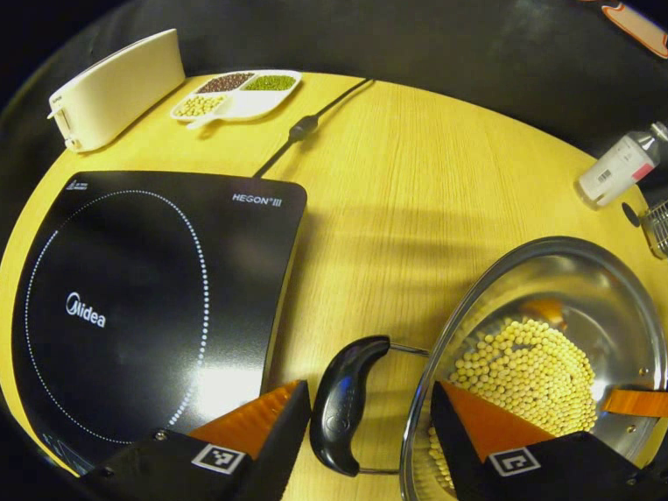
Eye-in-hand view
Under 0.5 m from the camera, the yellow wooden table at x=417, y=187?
yes

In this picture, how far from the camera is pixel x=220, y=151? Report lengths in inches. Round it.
around 11 in

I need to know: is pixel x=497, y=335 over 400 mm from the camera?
no

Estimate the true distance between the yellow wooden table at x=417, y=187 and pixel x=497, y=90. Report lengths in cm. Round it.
around 28 cm

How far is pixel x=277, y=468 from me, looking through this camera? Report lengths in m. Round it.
around 0.07 m

